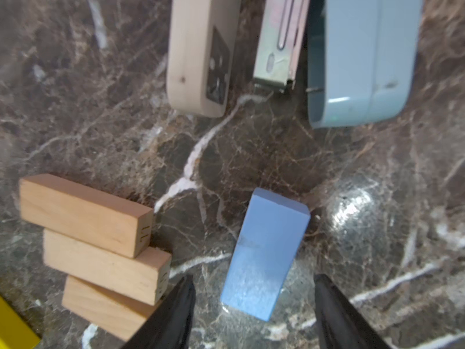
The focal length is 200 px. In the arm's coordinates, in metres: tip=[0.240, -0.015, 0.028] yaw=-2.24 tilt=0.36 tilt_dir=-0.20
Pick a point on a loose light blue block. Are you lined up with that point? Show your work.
Loose light blue block: pixel (266, 253)
Going straight down, the gripper lands at: (256, 279)
Offset right in the image ≈ 0.004 m
Offset up in the image ≈ 0.014 m
Image right, in the arm's axes = (cos(yaw), sin(yaw)) = (cos(-2.24), sin(-2.24)) = (-0.620, -0.784)
Image up, in the arm's axes = (-sin(yaw), cos(yaw)) = (0.784, -0.620)
Move = offset right * image right + offset up * image up = 0.004 * (-0.620, -0.784) + 0.014 * (0.784, -0.620) = (0.008, -0.012) m
Goal = tip + move = (0.240, -0.015) + (0.008, -0.012) = (0.248, -0.027) m
Length of the move = sqrt(0.008^2 + (-0.012)^2) = 0.014 m
Lined up (within 0.02 m)? 0.014 < 0.02, so yes
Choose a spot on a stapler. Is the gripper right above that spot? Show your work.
Stapler: pixel (363, 60)
Going straight down, the gripper lands at: (256, 279)
Offset right in the image ≈ 0.036 m
Offset up in the image ≈ 0.087 m
Image right, in the arm's axes = (cos(yaw), sin(yaw)) = (cos(-2.24), sin(-2.24)) = (-0.620, -0.784)
Image up, in the arm's axes = (-sin(yaw), cos(yaw)) = (0.784, -0.620)
Move = offset right * image right + offset up * image up = 0.036 * (-0.620, -0.784) + 0.087 * (0.784, -0.620) = (0.046, -0.082) m
Goal = tip + move = (0.240, -0.015) + (0.046, -0.082) = (0.286, -0.097) m
Length of the move = sqrt(0.046^2 + (-0.082)^2) = 0.094 m
Lined up (within 0.02 m)? 0.094 >= 0.02, so no
